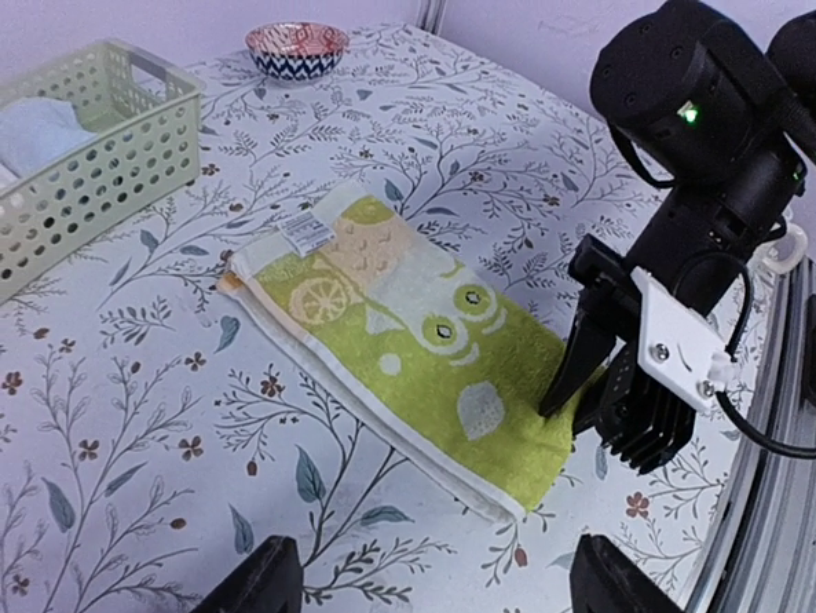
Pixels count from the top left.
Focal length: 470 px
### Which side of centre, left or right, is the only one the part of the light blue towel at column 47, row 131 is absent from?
right

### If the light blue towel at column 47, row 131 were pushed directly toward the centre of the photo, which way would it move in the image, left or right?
right

